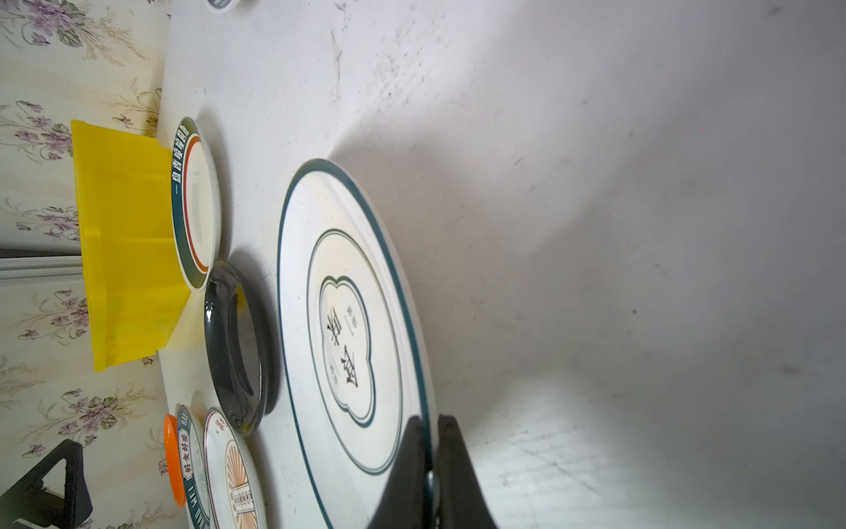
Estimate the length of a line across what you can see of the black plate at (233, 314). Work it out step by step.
Physical size: about 14.0 cm
Edge pixels: (227, 262), (250, 433)
Size in pixels = sqrt((250 - 227)^2 + (433 - 262)^2) = 173 px
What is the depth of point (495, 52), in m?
0.108
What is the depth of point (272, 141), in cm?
23.0
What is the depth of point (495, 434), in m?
0.120
